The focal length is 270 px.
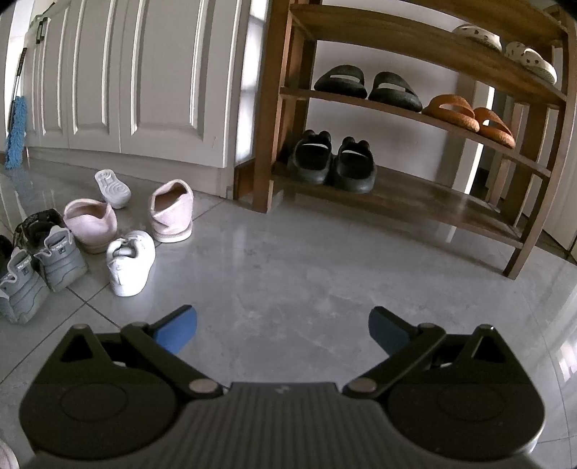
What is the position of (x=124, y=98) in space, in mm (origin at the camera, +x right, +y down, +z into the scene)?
(-462, -419, 587)

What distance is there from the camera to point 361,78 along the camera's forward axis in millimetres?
494

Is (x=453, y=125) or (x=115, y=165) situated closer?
(x=453, y=125)

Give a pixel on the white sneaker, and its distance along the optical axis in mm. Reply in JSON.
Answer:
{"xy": [130, 263], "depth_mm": 325}

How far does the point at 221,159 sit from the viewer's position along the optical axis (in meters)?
0.587

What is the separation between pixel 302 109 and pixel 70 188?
2.408 ft

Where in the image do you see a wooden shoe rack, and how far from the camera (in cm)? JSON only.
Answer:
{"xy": [414, 205], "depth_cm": 51.0}

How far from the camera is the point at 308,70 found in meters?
0.642

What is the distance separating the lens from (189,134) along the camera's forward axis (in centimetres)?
58.3

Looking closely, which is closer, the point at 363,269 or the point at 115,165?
the point at 363,269

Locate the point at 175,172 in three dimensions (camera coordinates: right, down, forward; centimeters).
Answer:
(-29.8, -19.6, 66.4)

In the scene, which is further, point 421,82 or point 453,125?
point 421,82

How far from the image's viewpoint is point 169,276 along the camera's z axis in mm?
389

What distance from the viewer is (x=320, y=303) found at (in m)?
0.386

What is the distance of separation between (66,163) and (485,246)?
1.562 metres

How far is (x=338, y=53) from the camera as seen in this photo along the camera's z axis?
70.6 cm

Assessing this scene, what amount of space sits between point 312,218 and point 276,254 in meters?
0.172

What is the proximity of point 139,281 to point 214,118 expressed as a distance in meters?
0.392

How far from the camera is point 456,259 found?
0.544 metres
